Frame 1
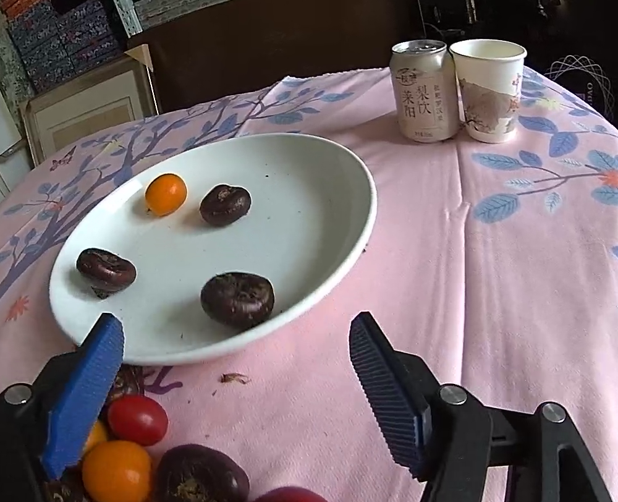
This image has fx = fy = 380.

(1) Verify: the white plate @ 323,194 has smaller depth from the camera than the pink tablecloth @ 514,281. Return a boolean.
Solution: False
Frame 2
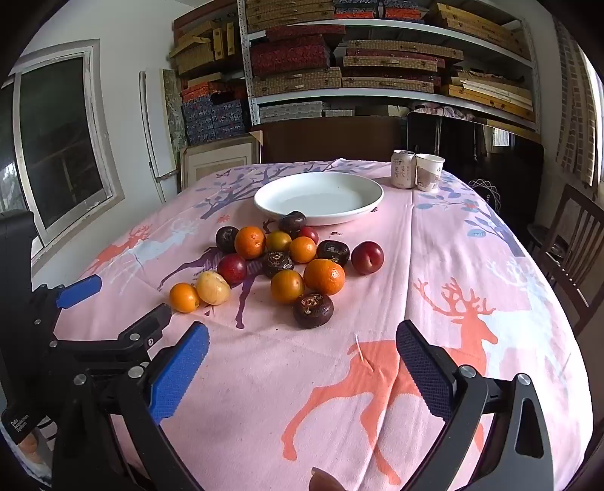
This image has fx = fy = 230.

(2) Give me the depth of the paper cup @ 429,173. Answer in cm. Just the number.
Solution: 45.9
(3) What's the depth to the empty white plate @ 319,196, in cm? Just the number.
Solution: 49.0
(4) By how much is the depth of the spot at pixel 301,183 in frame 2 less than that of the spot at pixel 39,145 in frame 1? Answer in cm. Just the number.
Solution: 65.8
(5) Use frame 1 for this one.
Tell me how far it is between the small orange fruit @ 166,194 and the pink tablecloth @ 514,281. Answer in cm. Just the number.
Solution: 28.3
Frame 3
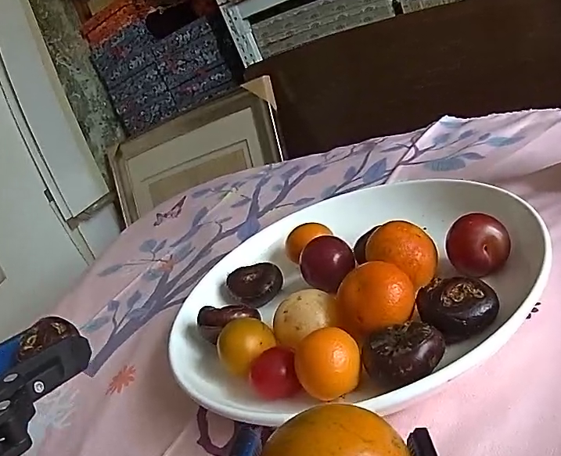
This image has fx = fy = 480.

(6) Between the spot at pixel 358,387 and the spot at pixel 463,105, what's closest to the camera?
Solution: spot at pixel 358,387
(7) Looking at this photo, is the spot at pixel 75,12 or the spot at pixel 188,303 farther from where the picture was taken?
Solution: spot at pixel 75,12
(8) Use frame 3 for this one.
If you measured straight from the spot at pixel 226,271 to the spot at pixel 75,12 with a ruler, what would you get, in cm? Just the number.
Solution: 161.4
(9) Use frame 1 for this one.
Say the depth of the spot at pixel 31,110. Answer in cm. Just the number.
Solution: 113.5
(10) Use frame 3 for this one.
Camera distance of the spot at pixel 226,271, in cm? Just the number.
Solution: 39.3
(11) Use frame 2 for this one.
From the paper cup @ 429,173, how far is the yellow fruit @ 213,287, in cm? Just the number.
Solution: 50.3
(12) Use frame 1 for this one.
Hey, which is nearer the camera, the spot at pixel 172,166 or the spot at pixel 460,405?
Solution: spot at pixel 460,405
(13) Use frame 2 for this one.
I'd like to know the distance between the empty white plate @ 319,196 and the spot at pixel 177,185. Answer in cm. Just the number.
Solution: 148.5
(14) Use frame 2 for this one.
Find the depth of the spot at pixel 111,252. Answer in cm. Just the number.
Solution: 38.4
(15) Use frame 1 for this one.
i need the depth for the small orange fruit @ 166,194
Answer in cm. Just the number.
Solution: 31.8
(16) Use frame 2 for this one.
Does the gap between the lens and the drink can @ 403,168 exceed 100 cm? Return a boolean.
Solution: False
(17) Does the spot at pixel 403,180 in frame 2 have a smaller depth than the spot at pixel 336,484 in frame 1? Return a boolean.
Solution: False
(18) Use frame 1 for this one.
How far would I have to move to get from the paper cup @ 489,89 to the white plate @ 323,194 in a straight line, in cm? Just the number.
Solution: 17.5
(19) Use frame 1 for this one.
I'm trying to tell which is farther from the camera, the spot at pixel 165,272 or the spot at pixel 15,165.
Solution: spot at pixel 15,165
